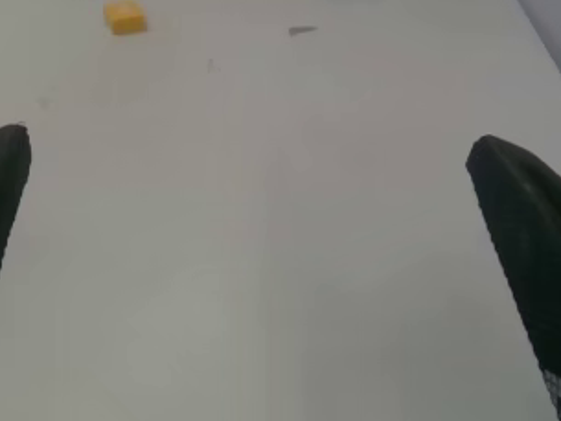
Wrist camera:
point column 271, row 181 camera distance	428 millimetres.
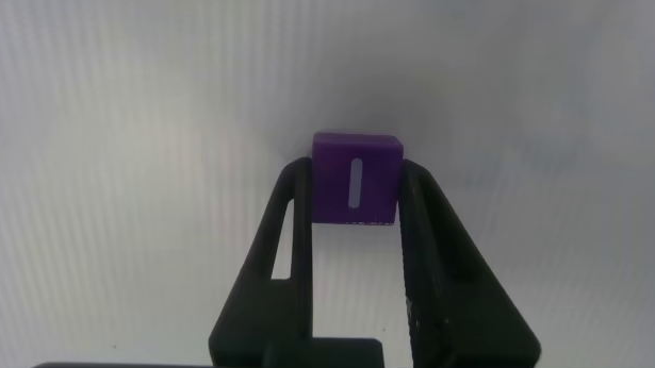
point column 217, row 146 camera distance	123 millimetres.
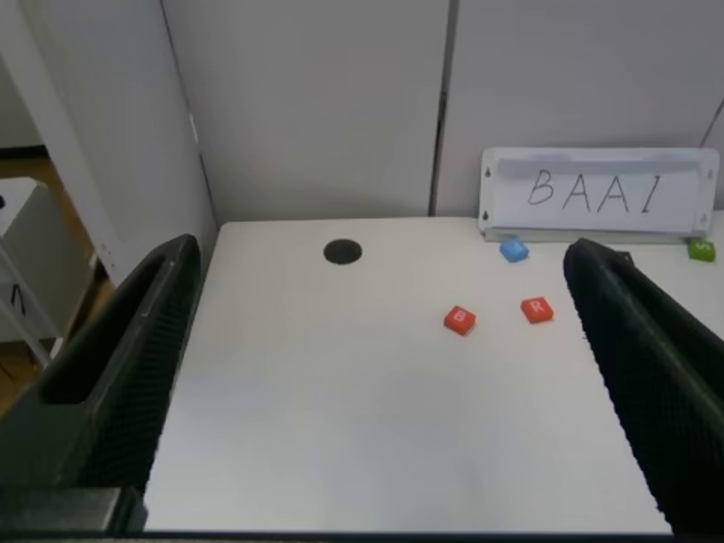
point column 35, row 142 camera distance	2277 millimetres.
